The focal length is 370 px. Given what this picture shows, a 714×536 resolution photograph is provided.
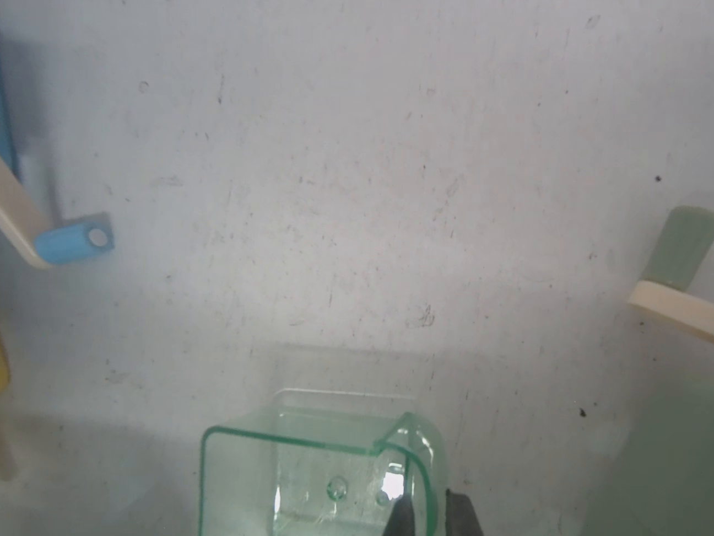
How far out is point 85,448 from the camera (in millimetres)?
143

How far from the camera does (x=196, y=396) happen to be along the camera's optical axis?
13.2 cm

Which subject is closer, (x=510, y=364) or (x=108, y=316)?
(x=510, y=364)

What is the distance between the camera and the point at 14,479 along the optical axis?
151 mm

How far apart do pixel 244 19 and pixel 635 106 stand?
0.129 meters

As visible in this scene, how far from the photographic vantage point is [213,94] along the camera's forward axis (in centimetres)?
13.9

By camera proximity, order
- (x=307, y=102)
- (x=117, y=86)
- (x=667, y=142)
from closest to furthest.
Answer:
1. (x=667, y=142)
2. (x=307, y=102)
3. (x=117, y=86)

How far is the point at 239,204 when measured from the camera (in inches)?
5.23

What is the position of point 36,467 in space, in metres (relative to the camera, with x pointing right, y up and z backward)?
(-0.118, -0.070, -0.148)

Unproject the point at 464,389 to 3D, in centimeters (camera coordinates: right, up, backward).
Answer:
(3.3, -3.5, -10.8)

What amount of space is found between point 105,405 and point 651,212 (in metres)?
0.189

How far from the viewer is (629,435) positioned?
0.308 ft

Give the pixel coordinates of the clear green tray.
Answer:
(311, 471)

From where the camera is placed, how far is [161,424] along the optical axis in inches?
5.33

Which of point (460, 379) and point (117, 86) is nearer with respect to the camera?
point (460, 379)

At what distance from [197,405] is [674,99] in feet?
0.569

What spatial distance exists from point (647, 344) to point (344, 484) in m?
0.099

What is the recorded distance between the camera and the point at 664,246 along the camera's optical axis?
3.69 inches
